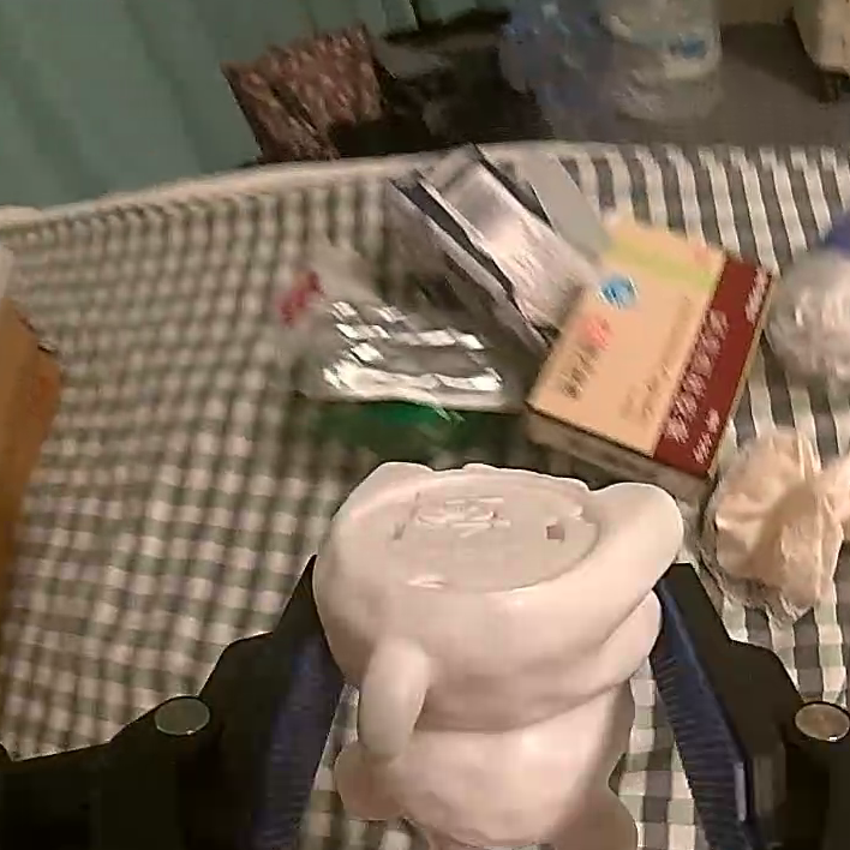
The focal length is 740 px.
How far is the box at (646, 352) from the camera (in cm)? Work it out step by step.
True span ≈ 6.9 cm
Opposite edges: (565, 322), (742, 388)
Apparent span = √((742 - 565)² + (388 - 322)²) = 189 px
Distance from the camera = focal length × true span / apparent span = 740 × 6.9 / 189 = 27.0 cm
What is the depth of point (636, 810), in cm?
21.2
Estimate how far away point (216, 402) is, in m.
0.36
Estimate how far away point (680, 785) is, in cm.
21.5
